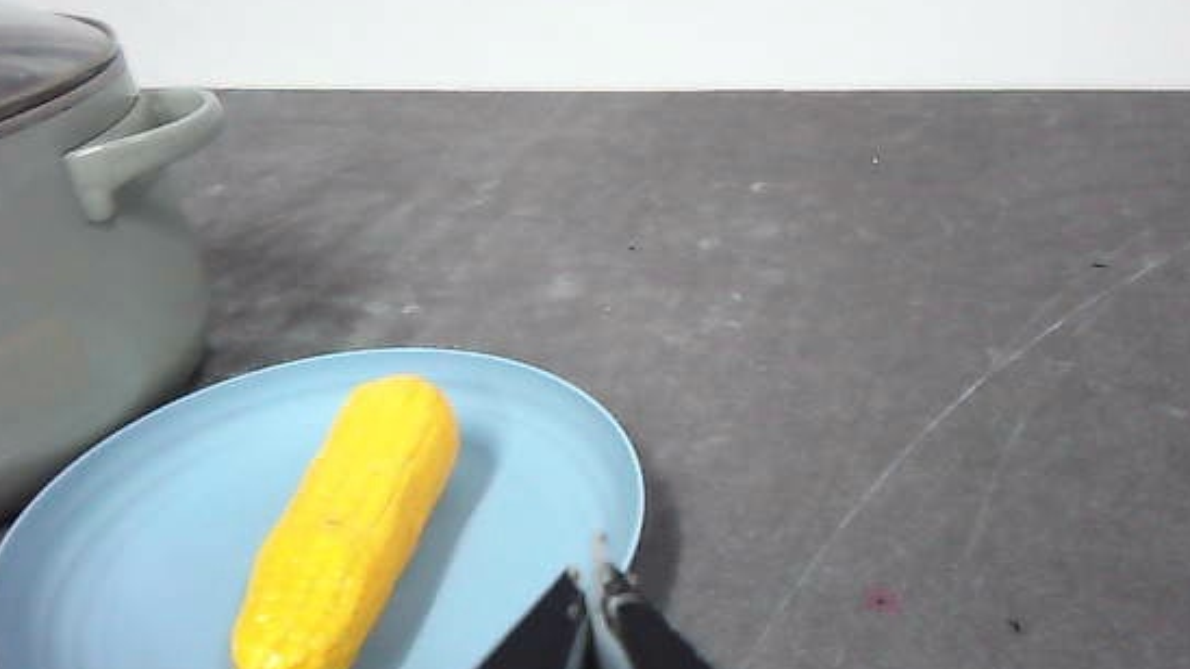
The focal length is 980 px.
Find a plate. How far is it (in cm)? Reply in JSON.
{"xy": [122, 539], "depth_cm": 32.6}
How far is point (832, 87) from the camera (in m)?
0.729
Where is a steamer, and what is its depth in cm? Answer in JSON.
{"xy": [11, 320], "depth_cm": 31.0}
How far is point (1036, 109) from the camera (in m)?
0.656
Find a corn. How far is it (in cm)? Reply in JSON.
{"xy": [348, 533], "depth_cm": 27.8}
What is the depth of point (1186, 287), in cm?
43.7
